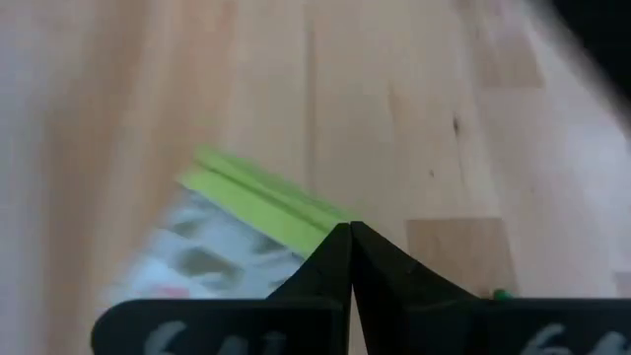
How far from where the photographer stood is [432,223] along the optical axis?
14.5cm

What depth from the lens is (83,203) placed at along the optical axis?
0.461ft

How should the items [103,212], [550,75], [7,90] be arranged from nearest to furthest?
[103,212], [7,90], [550,75]

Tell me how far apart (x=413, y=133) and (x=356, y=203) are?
49mm

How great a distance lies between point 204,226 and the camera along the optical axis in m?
0.139

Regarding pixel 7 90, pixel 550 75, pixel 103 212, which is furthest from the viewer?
pixel 550 75

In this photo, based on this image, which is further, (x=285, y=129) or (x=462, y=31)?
(x=462, y=31)

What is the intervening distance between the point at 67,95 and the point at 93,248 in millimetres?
85

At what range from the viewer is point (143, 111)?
0.160 metres

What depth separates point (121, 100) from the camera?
0.163m

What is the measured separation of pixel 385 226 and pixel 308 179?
4.1cm

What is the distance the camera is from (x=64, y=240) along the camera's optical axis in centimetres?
13.4

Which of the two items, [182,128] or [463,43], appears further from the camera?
[463,43]

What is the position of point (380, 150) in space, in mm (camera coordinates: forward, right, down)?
(158, 30, -15)

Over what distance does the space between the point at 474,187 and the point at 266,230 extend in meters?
0.100

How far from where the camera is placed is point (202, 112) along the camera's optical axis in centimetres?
16.2

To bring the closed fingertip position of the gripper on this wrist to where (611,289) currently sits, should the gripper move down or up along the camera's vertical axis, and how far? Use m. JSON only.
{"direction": "down", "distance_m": 0.028}

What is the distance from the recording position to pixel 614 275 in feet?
0.456

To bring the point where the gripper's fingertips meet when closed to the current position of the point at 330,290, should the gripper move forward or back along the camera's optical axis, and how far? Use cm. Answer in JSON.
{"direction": "back", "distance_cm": 4.9}

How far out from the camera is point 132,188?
0.144m

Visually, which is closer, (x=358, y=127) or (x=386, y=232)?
(x=386, y=232)

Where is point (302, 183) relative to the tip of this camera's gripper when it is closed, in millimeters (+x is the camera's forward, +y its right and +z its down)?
(40, -18, -18)

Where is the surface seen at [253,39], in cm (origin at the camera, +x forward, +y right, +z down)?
(18.2, -3.7, -8.0)

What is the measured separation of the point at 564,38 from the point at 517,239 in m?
0.137

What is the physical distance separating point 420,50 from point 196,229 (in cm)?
15.5

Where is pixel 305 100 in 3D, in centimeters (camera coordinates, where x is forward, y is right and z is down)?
(16.7, -0.7, -4.2)

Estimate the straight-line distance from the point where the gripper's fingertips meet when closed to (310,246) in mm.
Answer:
30
